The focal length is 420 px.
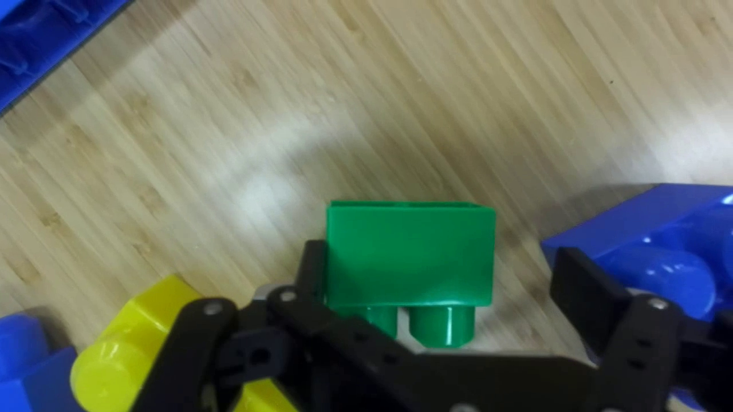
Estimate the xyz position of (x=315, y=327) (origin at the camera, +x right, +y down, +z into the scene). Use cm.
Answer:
(-1.2, 2.8, 9.7)

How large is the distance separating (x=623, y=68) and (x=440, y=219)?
116 mm

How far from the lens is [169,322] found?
0.519 ft

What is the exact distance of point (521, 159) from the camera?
19.0cm

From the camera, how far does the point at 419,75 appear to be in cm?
18.4

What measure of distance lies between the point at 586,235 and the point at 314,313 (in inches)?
4.90

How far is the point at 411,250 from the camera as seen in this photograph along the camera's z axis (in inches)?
5.83

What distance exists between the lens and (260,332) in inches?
4.33

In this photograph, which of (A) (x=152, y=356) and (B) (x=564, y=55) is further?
(B) (x=564, y=55)

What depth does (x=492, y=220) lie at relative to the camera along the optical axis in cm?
15.0

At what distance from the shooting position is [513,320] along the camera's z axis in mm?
199

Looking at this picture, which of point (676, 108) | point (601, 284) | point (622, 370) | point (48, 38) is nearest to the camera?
point (622, 370)

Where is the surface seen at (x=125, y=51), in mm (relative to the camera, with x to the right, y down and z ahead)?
(-103, -67, 180)

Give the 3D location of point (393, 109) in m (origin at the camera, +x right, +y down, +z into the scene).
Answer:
(0.012, -0.044, 0.185)

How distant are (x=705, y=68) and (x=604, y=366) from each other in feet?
0.57

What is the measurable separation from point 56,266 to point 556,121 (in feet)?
0.77

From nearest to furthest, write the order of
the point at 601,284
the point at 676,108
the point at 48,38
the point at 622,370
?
the point at 622,370
the point at 601,284
the point at 48,38
the point at 676,108

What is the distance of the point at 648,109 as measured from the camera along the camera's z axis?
18.9 centimetres

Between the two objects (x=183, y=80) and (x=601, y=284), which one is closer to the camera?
(x=601, y=284)

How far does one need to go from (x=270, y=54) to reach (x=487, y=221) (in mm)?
115

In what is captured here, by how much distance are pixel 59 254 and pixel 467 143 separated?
190 millimetres

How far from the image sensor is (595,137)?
0.622ft

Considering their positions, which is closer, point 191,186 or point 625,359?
point 625,359
